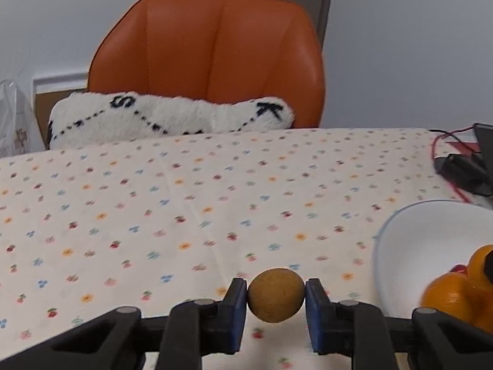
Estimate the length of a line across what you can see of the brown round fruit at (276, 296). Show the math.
Physical span: about 2.4 cm
Edges: (276, 268), (276, 323)
Apparent span = 323 - 268 = 55 px
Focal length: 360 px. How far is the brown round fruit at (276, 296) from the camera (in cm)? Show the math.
Depth = focal length * physical span / apparent span = 360 * 2.4 / 55 = 15.7 cm
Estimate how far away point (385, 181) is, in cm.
36.7
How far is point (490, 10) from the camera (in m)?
0.79
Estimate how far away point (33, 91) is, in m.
1.21
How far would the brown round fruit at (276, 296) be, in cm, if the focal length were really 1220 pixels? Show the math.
Depth = focal length * physical span / apparent span = 1220 * 2.4 / 55 = 53.2 cm
